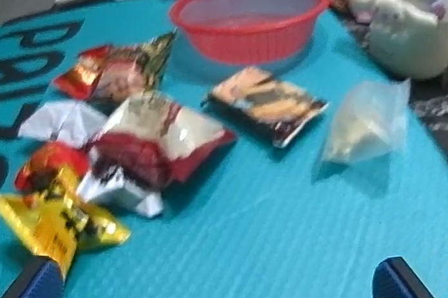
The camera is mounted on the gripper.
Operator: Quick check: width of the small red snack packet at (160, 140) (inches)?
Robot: Roughly 2.8 in.
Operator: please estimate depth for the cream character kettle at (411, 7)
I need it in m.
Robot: Somewhere near 0.330 m.
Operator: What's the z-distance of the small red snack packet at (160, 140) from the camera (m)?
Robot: Maybe 0.285 m.
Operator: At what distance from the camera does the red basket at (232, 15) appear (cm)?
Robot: Estimated at 51.0 cm.
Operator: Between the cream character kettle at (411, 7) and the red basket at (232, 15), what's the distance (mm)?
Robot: I get 247 mm.
